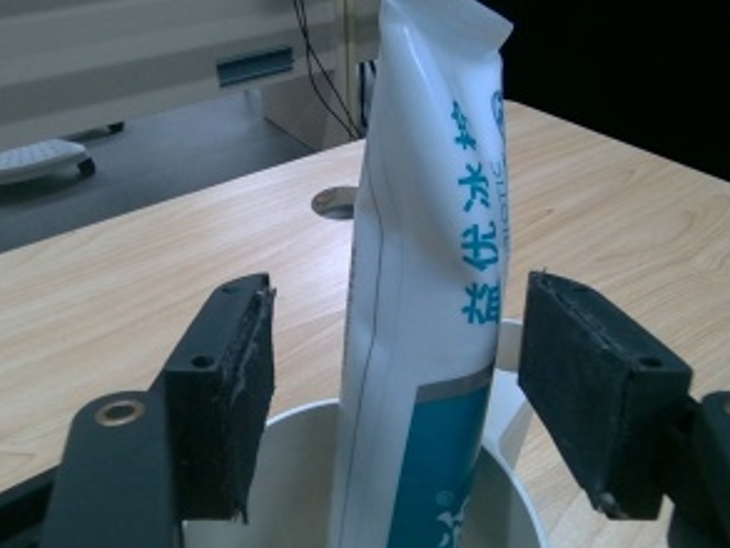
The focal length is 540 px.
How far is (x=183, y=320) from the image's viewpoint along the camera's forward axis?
30.6cm

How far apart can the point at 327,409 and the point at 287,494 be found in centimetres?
2.8

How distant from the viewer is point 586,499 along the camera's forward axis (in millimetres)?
218

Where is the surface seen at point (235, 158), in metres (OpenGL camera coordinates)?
(-0.454, 0.405, -1.879)

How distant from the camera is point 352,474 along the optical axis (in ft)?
0.31

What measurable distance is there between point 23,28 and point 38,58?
0.06 metres

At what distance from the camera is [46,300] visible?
32.2 centimetres

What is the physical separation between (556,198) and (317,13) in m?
1.24

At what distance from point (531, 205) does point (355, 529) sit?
339mm

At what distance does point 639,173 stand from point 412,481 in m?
0.42

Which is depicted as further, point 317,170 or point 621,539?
point 317,170

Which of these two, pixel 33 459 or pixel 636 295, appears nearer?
pixel 33 459

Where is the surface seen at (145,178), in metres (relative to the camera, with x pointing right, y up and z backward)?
(-0.734, 0.321, -1.781)

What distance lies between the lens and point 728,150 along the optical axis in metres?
0.73

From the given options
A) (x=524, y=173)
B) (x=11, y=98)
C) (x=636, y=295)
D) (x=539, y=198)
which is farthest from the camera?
(x=11, y=98)

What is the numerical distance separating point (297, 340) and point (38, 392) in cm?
13.4

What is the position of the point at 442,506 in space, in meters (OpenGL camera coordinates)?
(0.013, -0.038, -0.088)

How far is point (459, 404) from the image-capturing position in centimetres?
8.4

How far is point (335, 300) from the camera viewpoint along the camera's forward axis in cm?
31.8

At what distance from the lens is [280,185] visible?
1.416 ft

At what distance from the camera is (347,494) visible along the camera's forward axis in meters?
0.10

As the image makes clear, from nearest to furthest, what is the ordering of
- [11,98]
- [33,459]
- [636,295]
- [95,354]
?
[33,459]
[95,354]
[636,295]
[11,98]

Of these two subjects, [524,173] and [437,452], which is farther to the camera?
[524,173]
